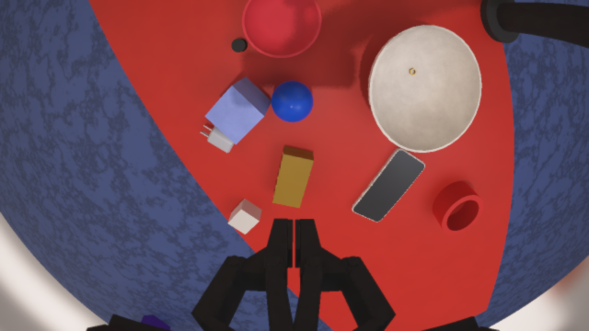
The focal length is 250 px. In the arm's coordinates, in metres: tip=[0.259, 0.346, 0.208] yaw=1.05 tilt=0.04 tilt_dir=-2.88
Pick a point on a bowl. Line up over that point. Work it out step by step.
Bowl: at (282, 26)
Where the gripper would land: (298, 110)
Error right in the image ≈ -0.024 m
Error up in the image ≈ 0.108 m
Image right, in the arm's axes = (cos(yaw), sin(yaw)) = (cos(1.05), sin(1.05)) = (0.498, 0.867)
Image up, in the arm's axes = (-sin(yaw), cos(yaw)) = (-0.867, 0.498)
Move = error right × image right + error up × image up = -0.024 × (0.498, 0.867) + 0.108 × (-0.867, 0.498) = (-0.106, 0.033) m
Goal = tip + move = (0.259, 0.346) + (-0.106, 0.033) = (0.153, 0.379) m
Length of the move = √((-0.106)² + 0.033²) = 0.111 m
Already lined up (within 0.02 m)? 0.111 ≥ 0.02, so no
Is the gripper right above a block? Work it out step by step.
Block: at (239, 109)
Where the gripper would land: (298, 110)
Error right in the image ≈ -0.070 m
Error up in the image ≈ 0.007 m
Image right, in the arm's axes = (cos(yaw), sin(yaw)) = (cos(1.05), sin(1.05)) = (0.498, 0.867)
Image up, in the arm's axes = (-sin(yaw), cos(yaw)) = (-0.867, 0.498)
Move = error right × image right + error up × image up = -0.070 × (0.498, 0.867) + 0.007 × (-0.867, 0.498) = (-0.041, -0.057) m
Goal = tip + move = (0.259, 0.346) + (-0.041, -0.057) = (0.218, 0.289) m
Length of the move = √((-0.041)² + (-0.057)²) = 0.070 m
Lined up (within 0.02 m)? 0.070 ≥ 0.02, so no
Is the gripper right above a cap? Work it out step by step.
Cap: at (239, 45)
Where the gripper would land: (298, 110)
Error right in the image ≈ -0.081 m
Error up in the image ≈ 0.083 m
Image right, in the arm's axes = (cos(yaw), sin(yaw)) = (cos(1.05), sin(1.05)) = (0.498, 0.867)
Image up, in the arm's axes = (-sin(yaw), cos(yaw)) = (-0.867, 0.498)
Move = error right × image right + error up × image up = -0.081 × (0.498, 0.867) + 0.083 × (-0.867, 0.498) = (-0.112, -0.029) m
Goal = tip + move = (0.259, 0.346) + (-0.112, -0.029) = (0.147, 0.317) m
Length of the move = √((-0.112)² + (-0.029)²) = 0.116 m
Lined up (within 0.02 m)? 0.116 ≥ 0.02, so no
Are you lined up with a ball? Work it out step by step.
Ball: at (292, 101)
Where the gripper would land: (298, 110)
Error right in the image ≈ -0.008 m
Error up in the image ≈ 0.013 m
Image right, in the arm's axes = (cos(yaw), sin(yaw)) = (cos(1.05), sin(1.05)) = (0.498, 0.867)
Image up, in the arm's axes = (-sin(yaw), cos(yaw)) = (-0.867, 0.498)
Move = error right × image right + error up × image up = -0.008 × (0.498, 0.867) + 0.013 × (-0.867, 0.498) = (-0.015, 0.000) m
Goal = tip + move = (0.259, 0.346) + (-0.015, 0.000) = (0.244, 0.346) m
Length of the move = √((-0.015)² + 0.000²) = 0.015 m
Lined up (within 0.02 m)? 0.015 < 0.02, so yes
